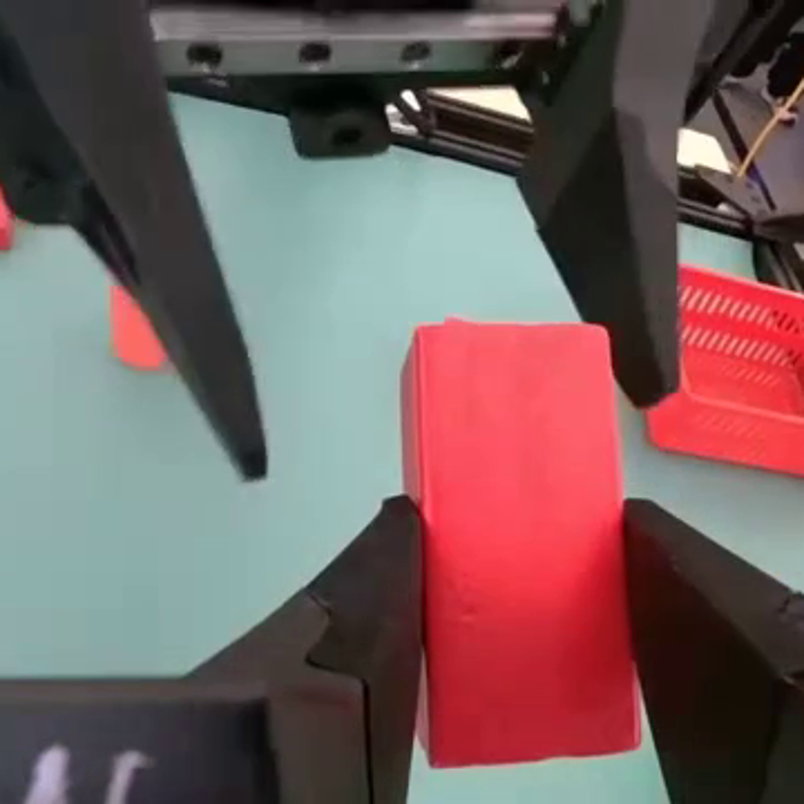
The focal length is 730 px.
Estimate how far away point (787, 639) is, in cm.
6.4
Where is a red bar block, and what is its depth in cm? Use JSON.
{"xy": [139, 349], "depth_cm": 32.7}
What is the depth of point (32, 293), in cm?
34.2
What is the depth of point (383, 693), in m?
0.069
